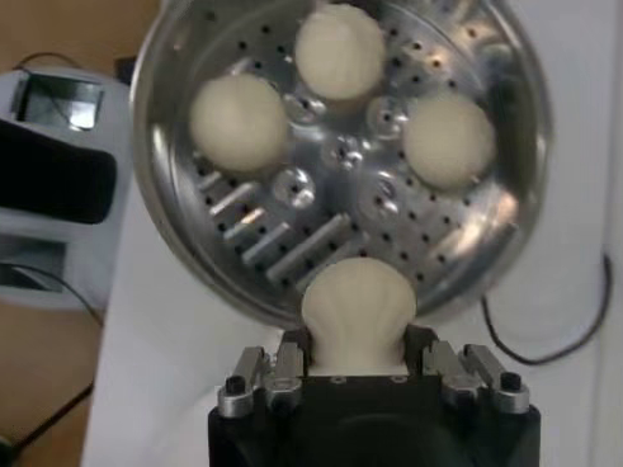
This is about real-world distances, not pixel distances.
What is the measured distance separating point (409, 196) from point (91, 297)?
2.937 ft

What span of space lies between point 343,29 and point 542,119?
16.4cm

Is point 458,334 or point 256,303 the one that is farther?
point 458,334

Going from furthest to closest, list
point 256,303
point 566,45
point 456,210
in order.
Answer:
point 566,45
point 456,210
point 256,303

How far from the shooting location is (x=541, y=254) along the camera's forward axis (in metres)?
0.501

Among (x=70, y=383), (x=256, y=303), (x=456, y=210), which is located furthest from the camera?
(x=70, y=383)

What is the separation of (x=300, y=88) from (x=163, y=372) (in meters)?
0.344

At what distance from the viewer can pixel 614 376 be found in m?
0.485

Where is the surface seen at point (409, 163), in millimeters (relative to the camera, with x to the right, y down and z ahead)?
(84, -60, 354)

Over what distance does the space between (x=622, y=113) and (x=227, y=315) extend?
1.832 ft

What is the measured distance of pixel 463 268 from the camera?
1.092ft

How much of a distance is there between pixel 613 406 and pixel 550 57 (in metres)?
0.449

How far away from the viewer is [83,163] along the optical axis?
0.965 meters

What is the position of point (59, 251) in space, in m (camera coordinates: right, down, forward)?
(-0.583, 0.043, 1.002)

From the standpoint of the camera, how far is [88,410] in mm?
1188

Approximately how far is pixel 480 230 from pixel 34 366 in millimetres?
1302

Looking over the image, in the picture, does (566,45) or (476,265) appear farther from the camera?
(566,45)

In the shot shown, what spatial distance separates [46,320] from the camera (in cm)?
120.9

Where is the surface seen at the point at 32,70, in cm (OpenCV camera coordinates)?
(-66.2, -38.7, 103.9)

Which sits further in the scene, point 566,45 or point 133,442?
point 566,45

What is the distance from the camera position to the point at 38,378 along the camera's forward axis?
3.916 feet

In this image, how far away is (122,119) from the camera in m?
1.029

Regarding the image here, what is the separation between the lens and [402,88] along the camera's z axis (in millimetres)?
367
